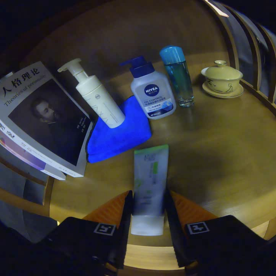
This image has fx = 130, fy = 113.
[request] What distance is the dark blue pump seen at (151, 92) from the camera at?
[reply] 18.6 cm
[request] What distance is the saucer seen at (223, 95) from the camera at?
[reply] 18.4 cm
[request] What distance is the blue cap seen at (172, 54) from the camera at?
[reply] 13.8 cm
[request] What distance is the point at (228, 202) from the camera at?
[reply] 10.1 cm
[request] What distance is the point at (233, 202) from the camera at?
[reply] 9.7 cm
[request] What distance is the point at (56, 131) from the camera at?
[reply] 19.6 cm
